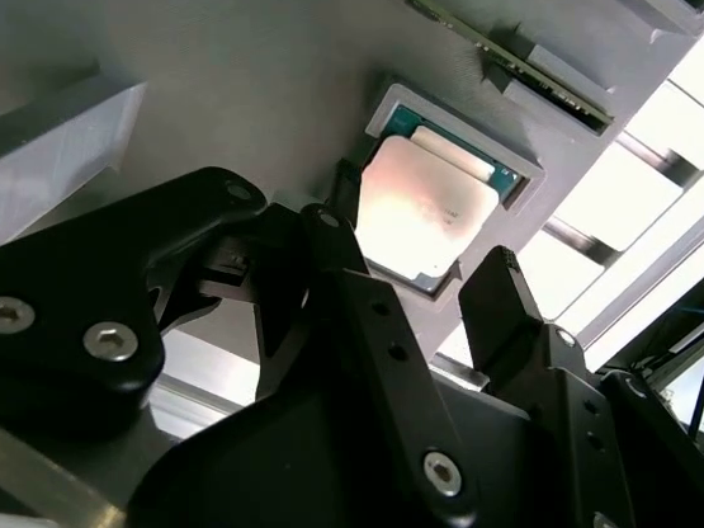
how far away is the cpu at (423, 212) from the camera in this shot
A) 163 mm
B) 94 mm

A

how far the cpu at (423, 212) from the point at (45, 383)
A) 122 mm
B) 219 mm
C) 68 mm
D) 38 mm

A

What distance separates the point at (45, 383) from the camera?
A) 36 mm
B) 62 mm
C) 106 mm

B

How far away from the viewer does the point at (110, 126) sit?
A) 157 mm
B) 248 mm

A

the depth at the point at (435, 429)?
A) 147 mm
B) 71 mm

B

How far off is the point at (481, 78) from whoever took this picture?
A) 84 mm
B) 154 mm

B

How far from the camera would you say the point at (141, 196) is?
A) 258 mm
B) 161 mm
C) 63 mm
D) 101 mm

D

